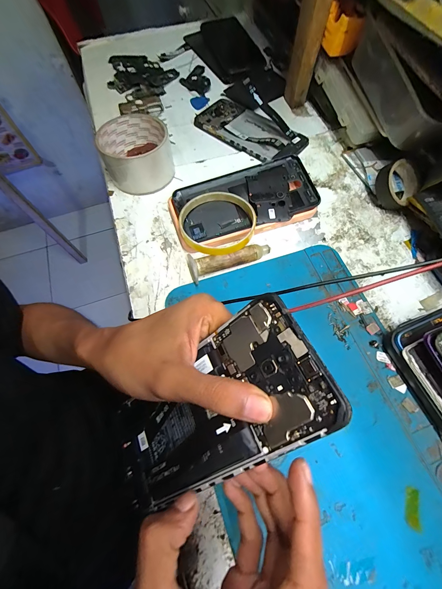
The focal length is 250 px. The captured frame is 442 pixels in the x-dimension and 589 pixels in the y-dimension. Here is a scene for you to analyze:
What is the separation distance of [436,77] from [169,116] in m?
0.325

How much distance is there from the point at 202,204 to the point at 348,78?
0.834 feet

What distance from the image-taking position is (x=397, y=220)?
0.299 m

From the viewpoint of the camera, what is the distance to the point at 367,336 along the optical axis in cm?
24.2

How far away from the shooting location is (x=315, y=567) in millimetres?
102

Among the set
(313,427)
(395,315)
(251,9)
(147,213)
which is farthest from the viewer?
(251,9)

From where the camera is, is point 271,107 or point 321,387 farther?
point 271,107

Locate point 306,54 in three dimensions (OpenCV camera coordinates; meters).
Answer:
(0.109, -0.309, 0.321)

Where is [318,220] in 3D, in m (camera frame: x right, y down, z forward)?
(0.117, -0.089, 0.300)

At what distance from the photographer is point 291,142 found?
13.44 inches

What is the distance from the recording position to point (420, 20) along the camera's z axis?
0.212 metres

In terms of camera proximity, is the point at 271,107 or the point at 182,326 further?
the point at 271,107

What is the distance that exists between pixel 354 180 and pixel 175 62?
0.371m

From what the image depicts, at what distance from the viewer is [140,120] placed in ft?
1.010

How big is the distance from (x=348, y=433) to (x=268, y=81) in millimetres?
494

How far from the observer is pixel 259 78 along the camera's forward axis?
400 millimetres

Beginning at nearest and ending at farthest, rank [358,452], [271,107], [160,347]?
[160,347]
[358,452]
[271,107]

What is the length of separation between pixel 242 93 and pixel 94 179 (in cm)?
127.2

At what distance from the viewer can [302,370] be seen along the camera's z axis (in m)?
0.119

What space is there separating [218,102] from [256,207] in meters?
0.221

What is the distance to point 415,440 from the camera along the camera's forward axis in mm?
209

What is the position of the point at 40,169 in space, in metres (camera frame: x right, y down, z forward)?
(-0.909, -0.631, 1.255)
